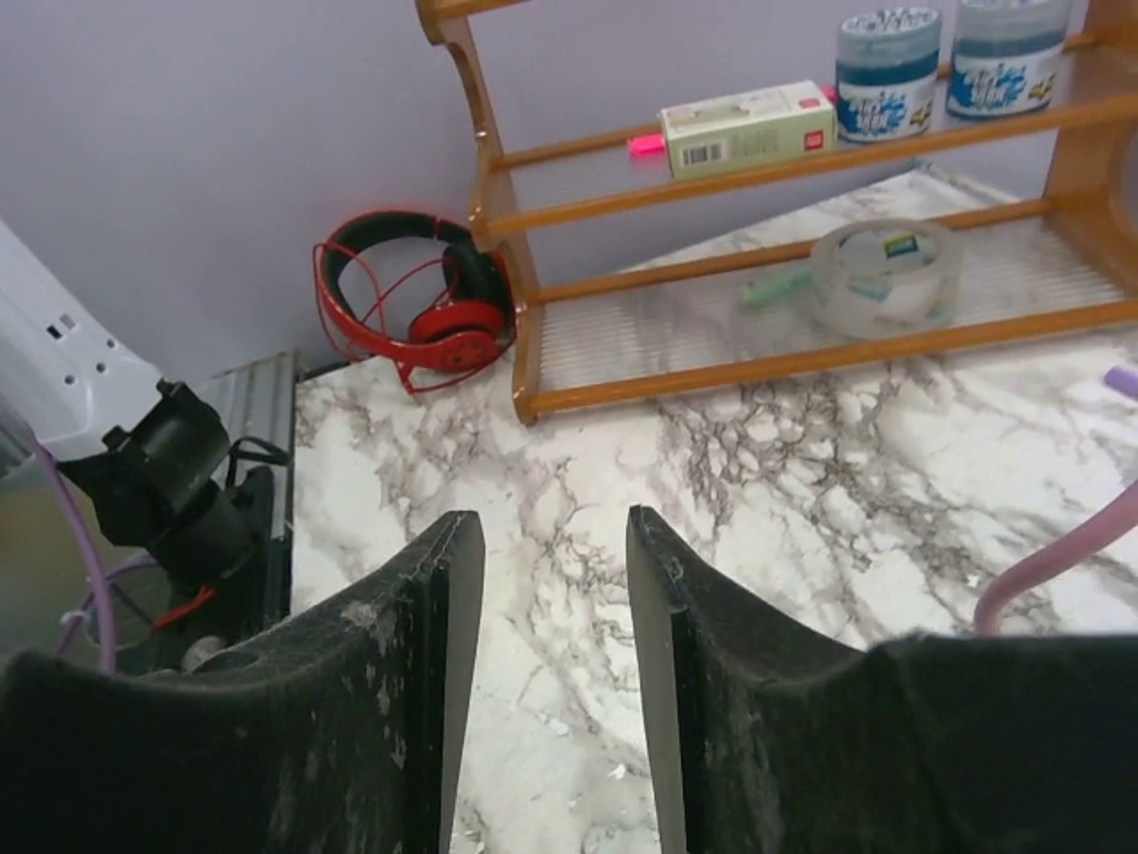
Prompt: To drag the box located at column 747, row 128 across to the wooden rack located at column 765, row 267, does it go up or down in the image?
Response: down

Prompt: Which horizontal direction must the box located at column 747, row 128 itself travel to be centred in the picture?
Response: left

